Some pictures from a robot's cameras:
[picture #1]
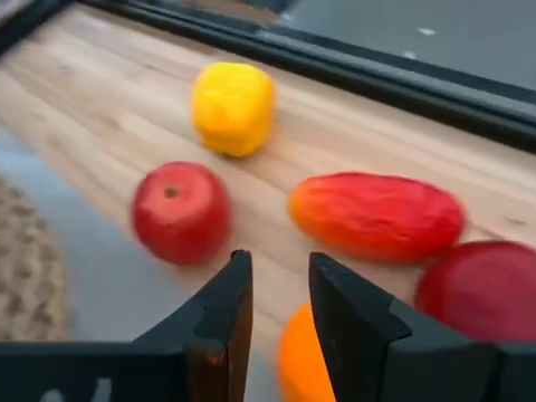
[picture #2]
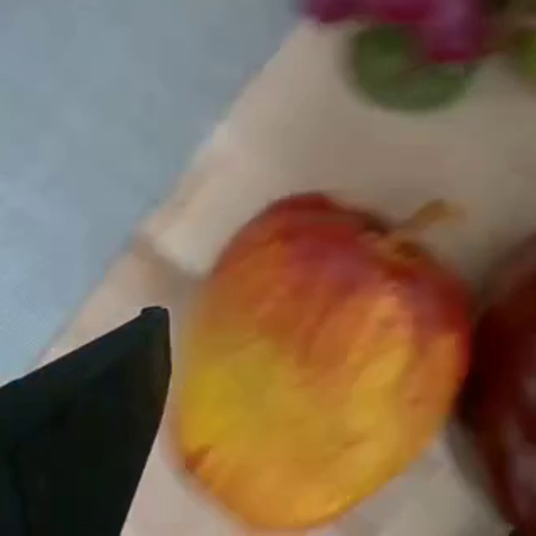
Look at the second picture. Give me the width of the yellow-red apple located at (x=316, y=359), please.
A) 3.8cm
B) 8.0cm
B
